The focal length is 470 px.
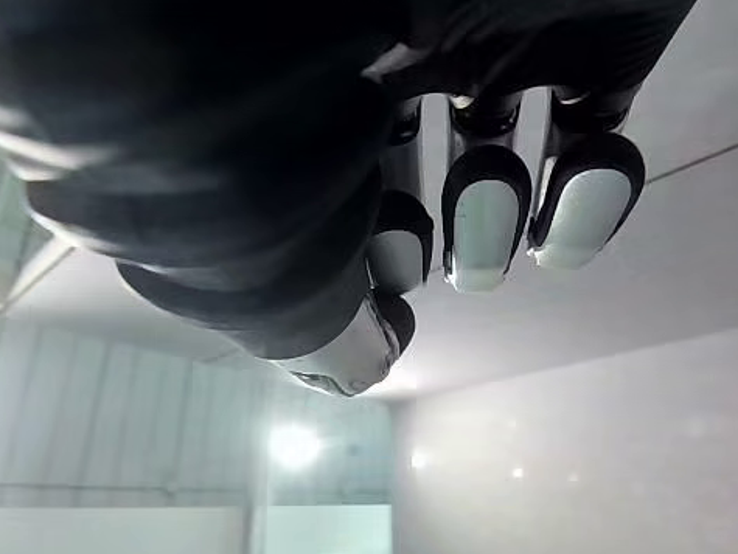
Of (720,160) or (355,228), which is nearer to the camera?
(355,228)

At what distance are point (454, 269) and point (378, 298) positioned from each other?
0.021 meters

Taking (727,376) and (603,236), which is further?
(727,376)

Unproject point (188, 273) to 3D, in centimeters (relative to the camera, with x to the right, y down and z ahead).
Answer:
(-2.5, 0.0, 6.9)

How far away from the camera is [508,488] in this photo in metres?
1.910

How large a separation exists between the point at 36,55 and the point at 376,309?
0.077 metres

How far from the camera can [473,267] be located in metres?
0.113

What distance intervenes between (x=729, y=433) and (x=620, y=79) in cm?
194.6

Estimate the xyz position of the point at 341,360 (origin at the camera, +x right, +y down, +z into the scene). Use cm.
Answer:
(-0.6, 2.0, 11.0)

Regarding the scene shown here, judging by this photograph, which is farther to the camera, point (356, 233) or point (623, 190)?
point (623, 190)

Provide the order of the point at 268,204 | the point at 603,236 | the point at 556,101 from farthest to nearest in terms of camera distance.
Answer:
1. the point at 603,236
2. the point at 556,101
3. the point at 268,204

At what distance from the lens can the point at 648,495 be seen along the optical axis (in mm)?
1565

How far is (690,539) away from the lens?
56.64 inches

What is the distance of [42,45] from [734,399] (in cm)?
201.9

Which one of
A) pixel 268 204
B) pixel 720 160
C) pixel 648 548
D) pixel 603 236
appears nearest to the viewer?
pixel 268 204

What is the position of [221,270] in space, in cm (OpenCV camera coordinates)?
(-2.0, -0.1, 6.7)

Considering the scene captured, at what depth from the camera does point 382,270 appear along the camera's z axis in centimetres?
10.1

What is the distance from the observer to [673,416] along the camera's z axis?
161.7 cm

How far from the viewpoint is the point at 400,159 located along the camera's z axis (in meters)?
0.089

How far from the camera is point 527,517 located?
5.941 feet

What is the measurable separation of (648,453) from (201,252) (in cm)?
199.5

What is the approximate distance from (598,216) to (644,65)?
0.036 m

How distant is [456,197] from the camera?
98 millimetres
